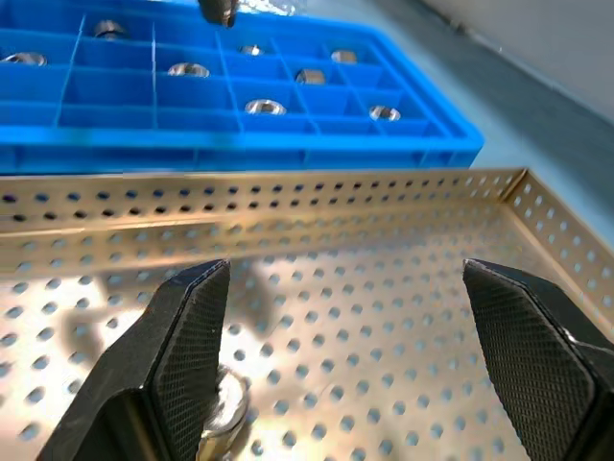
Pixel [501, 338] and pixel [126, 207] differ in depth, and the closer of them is pixel [501, 338].
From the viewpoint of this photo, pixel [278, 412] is 180 millimetres away.
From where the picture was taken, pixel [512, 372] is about 78 millimetres away.
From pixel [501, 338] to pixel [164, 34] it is 390 millimetres.
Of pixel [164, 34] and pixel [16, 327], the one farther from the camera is pixel [164, 34].
